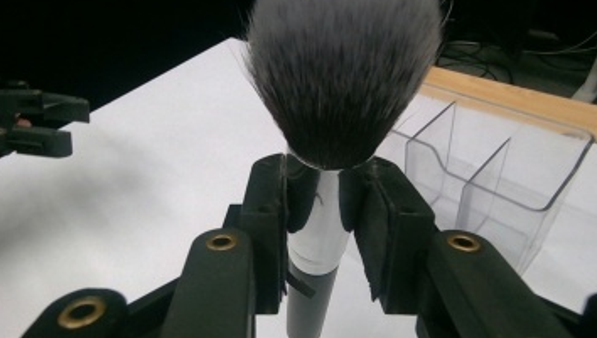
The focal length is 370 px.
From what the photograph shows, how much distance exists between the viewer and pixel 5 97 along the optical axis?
0.321m

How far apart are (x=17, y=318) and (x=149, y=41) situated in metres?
1.021

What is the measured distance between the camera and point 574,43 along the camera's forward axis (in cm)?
163.4

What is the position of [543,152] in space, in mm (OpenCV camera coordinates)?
(156, -10, 234)

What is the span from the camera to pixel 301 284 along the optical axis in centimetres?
12.6

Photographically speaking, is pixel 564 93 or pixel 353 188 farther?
pixel 564 93

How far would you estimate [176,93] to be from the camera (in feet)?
1.783

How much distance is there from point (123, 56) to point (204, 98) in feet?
2.405

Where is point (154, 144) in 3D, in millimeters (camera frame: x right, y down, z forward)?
(-181, -31, 456)

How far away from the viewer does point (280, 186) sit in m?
0.088

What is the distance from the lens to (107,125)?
0.509 metres

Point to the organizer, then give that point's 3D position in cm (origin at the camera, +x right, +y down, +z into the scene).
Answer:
[508, 169], at (14.9, 0.1, 26.2)

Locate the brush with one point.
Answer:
[341, 68]

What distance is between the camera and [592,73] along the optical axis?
1.412 m

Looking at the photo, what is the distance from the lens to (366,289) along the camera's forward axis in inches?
10.65

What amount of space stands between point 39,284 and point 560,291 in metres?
0.416

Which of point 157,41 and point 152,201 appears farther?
point 157,41

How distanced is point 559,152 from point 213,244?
0.773 feet
